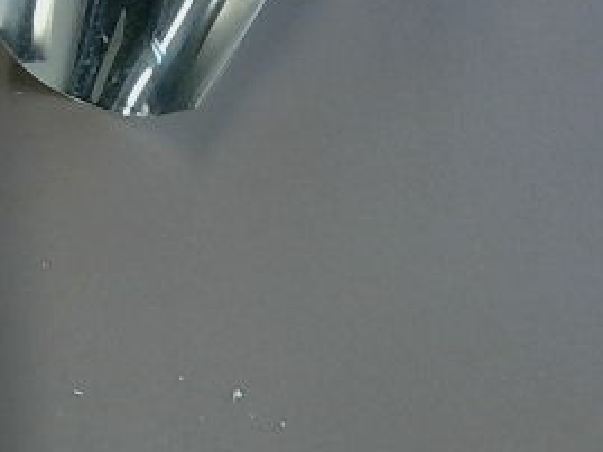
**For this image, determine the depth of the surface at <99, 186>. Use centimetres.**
The camera is 33.2cm from the surface at <99, 186>.

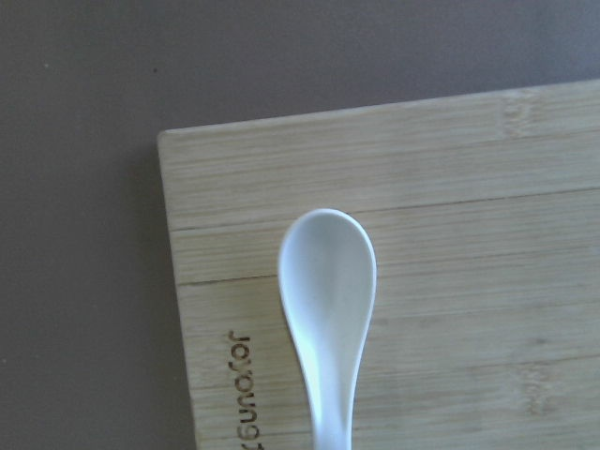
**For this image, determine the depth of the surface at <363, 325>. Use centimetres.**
The camera is 16.5cm from the surface at <363, 325>.

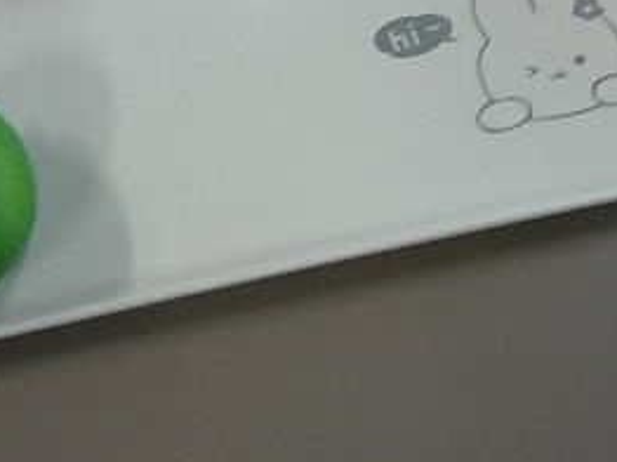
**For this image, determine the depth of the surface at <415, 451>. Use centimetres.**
The camera is 35.1cm from the surface at <415, 451>.

